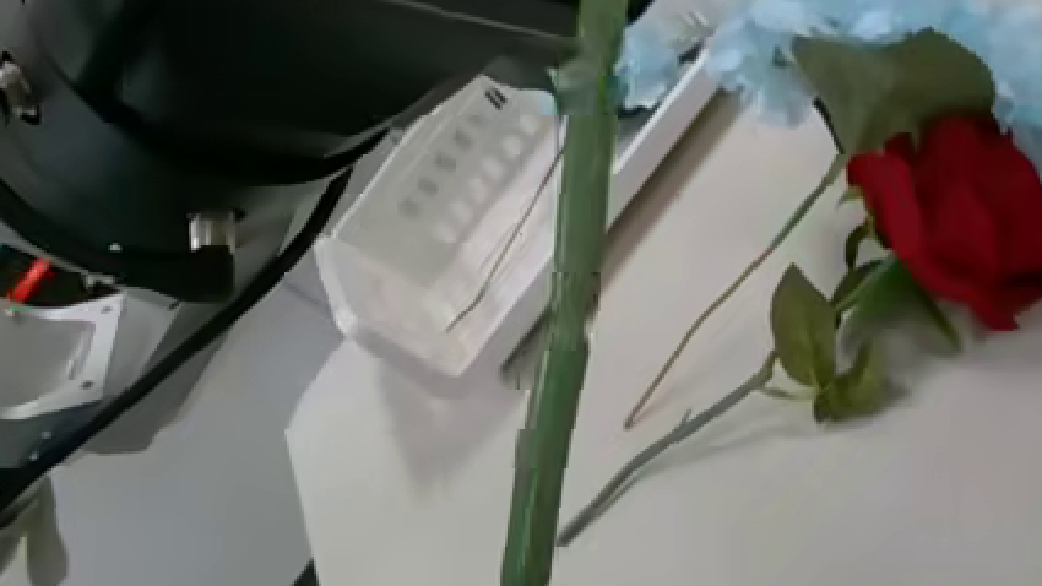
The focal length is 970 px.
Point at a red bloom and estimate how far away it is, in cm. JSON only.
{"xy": [964, 209], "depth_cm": 35.4}
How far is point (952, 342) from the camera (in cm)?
39.5
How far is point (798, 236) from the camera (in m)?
0.52
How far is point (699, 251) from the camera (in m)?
0.60
